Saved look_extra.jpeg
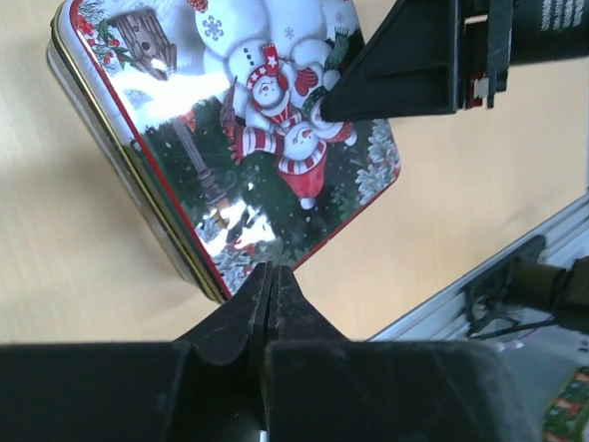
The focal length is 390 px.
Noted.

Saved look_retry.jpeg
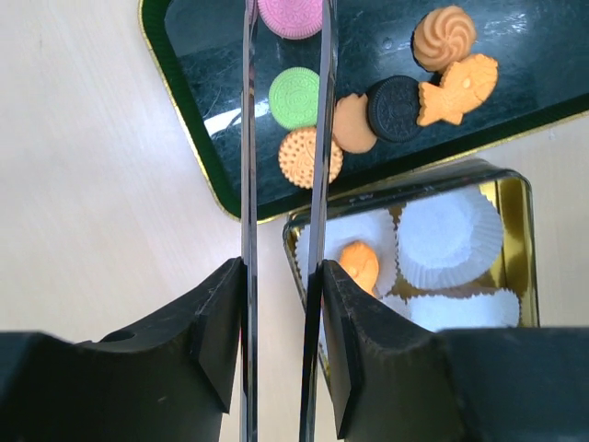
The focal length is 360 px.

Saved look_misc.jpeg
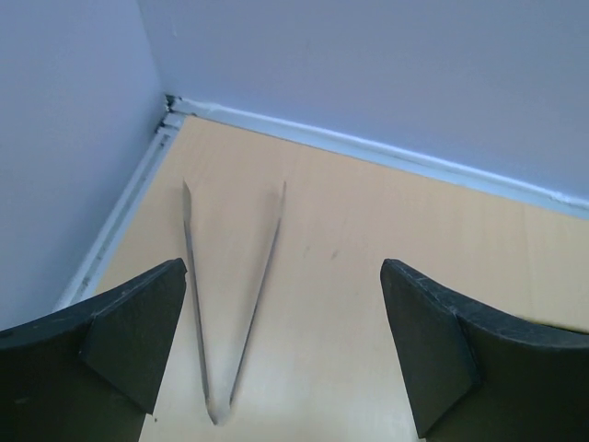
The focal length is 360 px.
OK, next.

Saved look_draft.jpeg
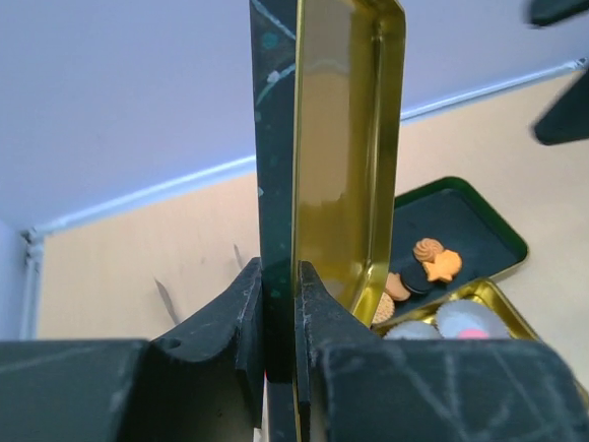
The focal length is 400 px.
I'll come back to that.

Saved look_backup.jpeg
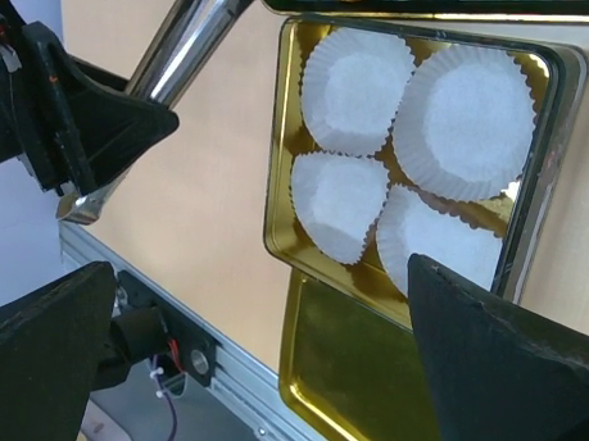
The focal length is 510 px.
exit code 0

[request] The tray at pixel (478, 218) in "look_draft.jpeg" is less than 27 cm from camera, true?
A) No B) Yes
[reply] A)
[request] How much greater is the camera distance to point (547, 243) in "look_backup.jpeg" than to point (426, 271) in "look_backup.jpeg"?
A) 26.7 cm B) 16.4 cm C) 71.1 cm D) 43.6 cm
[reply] B)
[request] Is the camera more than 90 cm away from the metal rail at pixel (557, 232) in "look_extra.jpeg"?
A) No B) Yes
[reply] A)
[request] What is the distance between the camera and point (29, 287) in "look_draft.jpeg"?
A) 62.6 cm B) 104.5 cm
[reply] A)
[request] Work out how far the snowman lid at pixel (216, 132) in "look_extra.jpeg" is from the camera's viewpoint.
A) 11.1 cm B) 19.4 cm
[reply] B)
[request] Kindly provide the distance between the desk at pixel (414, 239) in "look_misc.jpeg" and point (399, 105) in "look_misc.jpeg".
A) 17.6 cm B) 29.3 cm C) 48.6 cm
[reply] A)
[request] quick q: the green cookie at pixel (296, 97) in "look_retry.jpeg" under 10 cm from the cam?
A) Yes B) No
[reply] B)
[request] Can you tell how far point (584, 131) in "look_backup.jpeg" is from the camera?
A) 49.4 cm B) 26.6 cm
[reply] B)
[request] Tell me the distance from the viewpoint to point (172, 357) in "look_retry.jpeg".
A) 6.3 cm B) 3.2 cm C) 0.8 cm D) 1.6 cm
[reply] A)
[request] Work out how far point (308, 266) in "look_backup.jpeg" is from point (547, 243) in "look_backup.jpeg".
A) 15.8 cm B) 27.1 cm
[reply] A)
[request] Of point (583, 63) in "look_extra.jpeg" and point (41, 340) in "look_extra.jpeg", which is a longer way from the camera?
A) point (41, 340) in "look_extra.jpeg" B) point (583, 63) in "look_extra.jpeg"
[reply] B)
